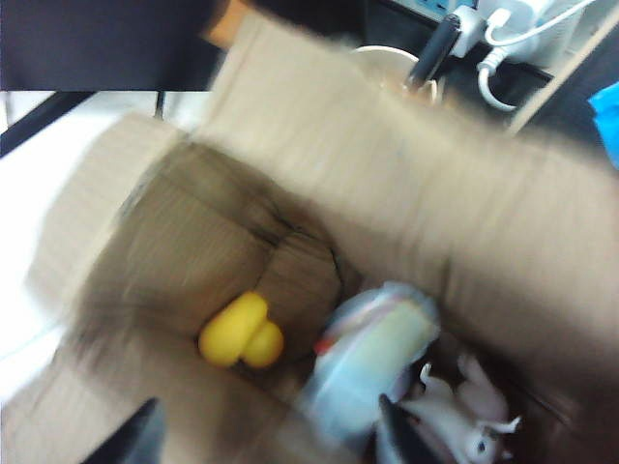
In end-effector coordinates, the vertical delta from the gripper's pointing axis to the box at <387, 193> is 1.1 centimetres up.
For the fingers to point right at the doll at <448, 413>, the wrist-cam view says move down.
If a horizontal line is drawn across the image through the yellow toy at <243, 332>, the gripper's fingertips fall below it.
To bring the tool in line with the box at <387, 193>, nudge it right.
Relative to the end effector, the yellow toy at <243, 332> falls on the left.
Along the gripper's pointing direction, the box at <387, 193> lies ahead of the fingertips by 8.0 centimetres.
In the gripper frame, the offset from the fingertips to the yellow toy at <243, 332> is 3.3 centimetres left, 9.3 centimetres down and 11.4 centimetres forward.
